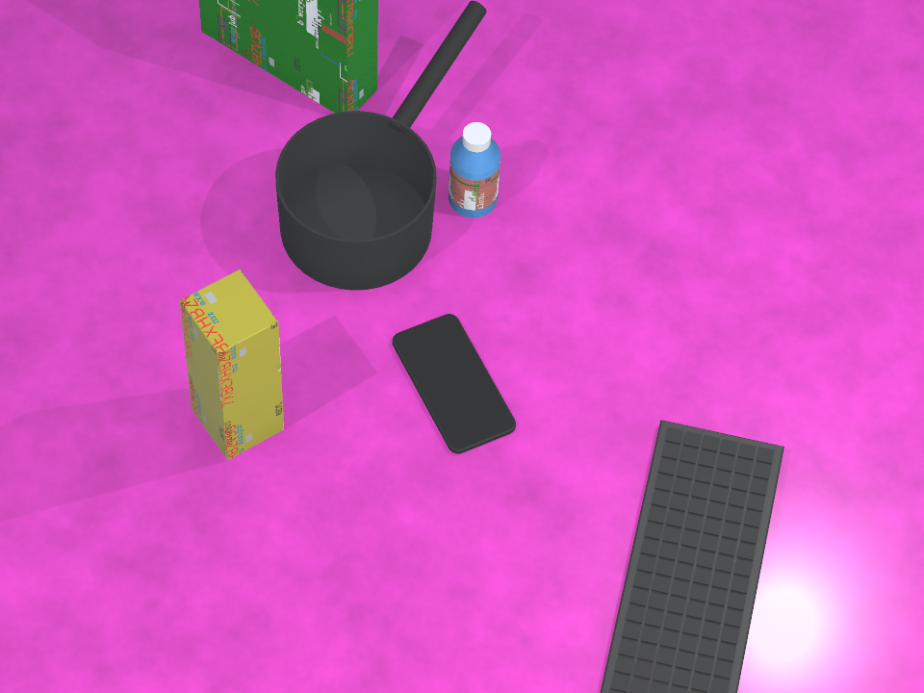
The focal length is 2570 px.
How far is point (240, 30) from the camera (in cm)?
285.9
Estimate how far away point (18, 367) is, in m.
2.67
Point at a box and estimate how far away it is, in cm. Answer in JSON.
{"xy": [233, 364], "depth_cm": 248.0}
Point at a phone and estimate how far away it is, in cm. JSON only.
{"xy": [453, 383], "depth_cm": 267.2}
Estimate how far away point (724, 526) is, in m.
2.58
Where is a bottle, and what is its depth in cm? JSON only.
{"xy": [474, 172], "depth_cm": 272.3}
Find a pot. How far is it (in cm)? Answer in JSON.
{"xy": [365, 185], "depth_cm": 280.6}
